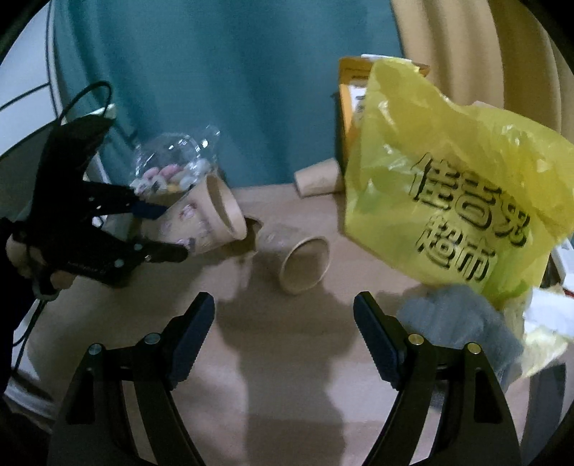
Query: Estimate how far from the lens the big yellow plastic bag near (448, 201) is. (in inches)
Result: 7.8 in
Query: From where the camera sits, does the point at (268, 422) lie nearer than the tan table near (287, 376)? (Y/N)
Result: Y
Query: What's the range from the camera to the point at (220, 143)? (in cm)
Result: 46.0 cm
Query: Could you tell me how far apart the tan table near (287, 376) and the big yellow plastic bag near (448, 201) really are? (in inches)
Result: 10.0 in
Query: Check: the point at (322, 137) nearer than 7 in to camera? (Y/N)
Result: N
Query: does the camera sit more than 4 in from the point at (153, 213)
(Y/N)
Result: Y
